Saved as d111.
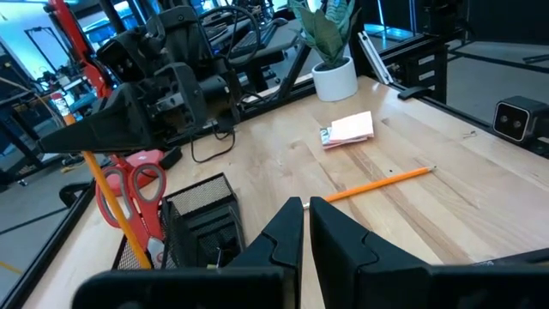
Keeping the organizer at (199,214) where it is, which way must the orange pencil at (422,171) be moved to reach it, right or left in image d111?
left
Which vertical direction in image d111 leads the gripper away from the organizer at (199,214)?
up
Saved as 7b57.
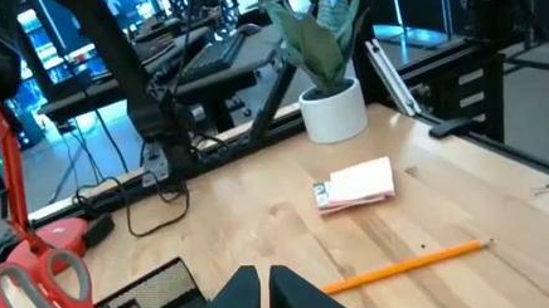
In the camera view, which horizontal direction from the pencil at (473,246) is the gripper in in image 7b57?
left
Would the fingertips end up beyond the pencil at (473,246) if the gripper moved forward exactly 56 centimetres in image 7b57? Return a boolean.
true
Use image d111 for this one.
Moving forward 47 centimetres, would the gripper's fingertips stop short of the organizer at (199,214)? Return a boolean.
false
